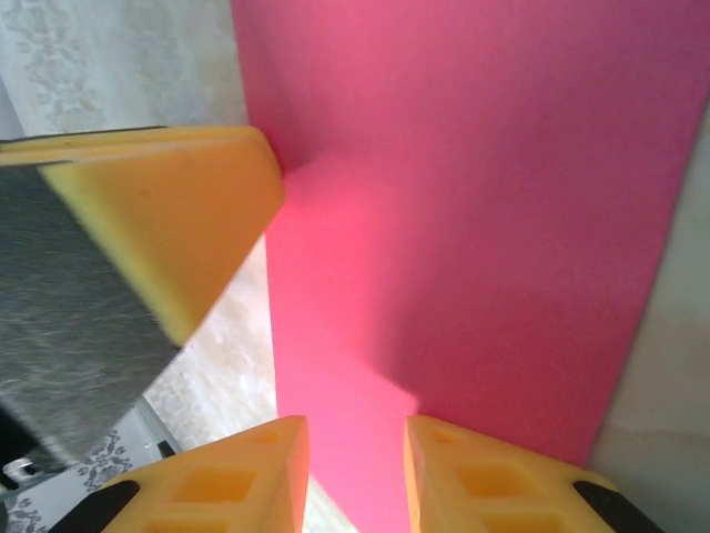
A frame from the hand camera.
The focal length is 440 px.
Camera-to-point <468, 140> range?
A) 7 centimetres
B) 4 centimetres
A) 7 centimetres
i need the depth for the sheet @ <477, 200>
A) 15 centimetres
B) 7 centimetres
B) 7 centimetres
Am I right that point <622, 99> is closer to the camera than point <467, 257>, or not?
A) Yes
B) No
A) Yes
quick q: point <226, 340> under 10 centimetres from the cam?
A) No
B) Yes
A) No
